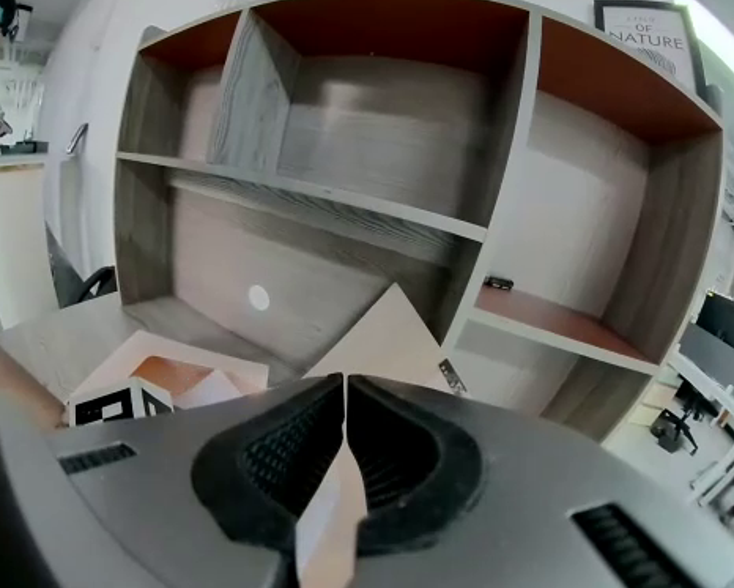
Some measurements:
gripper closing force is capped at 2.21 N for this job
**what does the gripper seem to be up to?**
it seems to be handling a thin, pale piece of paper or card in front of the shelf unit.

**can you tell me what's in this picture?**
a wide-angle view past a dark gripper shows a grey wood-look shelf unit with reddish-brown panels, some pale paper or card pieces, a black and white patterned marker block and a framed print up top.

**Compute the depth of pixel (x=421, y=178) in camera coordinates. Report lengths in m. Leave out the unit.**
0.295

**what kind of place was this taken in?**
it looks like an indoor office or lab area, right at a desk with a shelf unit on it.

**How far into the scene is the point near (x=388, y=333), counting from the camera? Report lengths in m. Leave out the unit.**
0.287

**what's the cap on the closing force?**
2.21 N

